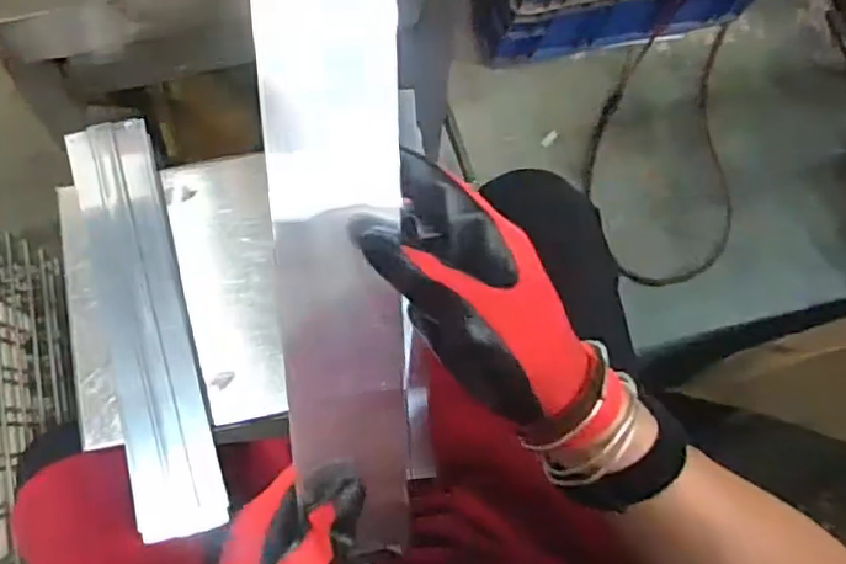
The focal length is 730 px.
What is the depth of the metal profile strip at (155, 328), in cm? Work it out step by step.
Edge pixels: (103, 123), (189, 536)
Real span ≈ 34.4 cm
Apparent span = √((189 − 103)² + (536 − 123)²) = 422 px
Depth = focal length × real span / apparent span = 730 × 34.4 / 422 = 59.5 cm
